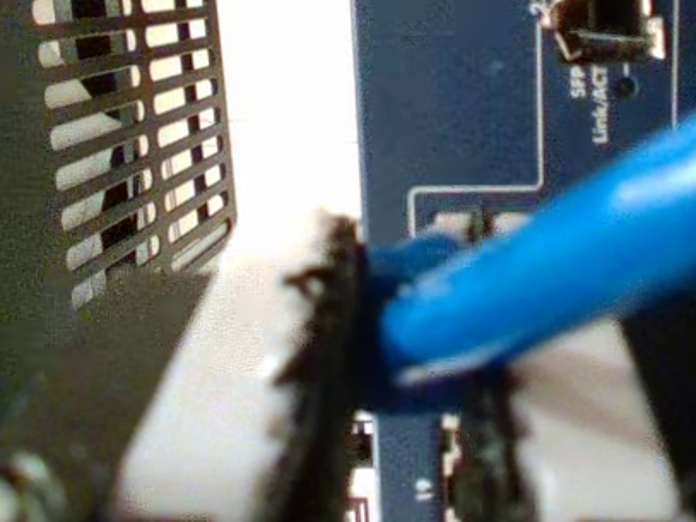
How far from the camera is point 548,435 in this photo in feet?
0.227

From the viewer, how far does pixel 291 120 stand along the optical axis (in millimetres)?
525

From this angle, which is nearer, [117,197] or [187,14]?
[117,197]

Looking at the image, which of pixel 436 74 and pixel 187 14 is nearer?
pixel 436 74

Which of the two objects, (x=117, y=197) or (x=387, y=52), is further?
(x=117, y=197)

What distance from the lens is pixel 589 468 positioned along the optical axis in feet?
0.214

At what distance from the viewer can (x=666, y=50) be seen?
114 mm

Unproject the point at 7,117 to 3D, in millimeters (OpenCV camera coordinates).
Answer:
(-105, -45, 334)

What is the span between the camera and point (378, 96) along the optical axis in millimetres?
123

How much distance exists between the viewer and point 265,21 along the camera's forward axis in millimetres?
511

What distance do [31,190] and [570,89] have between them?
0.262 metres

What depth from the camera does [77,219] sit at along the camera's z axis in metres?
0.378

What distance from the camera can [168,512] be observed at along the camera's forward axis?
0.064 metres

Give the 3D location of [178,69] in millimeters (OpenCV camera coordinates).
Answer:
(-75, -85, 471)

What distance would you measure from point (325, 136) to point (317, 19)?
57 millimetres

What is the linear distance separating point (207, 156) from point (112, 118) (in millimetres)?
98

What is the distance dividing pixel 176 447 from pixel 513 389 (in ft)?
0.078

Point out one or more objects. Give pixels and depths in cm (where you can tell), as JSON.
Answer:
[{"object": "bright-blue cable", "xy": [684, 180]}, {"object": "blue switch panel", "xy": [445, 53], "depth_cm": 12.0}]
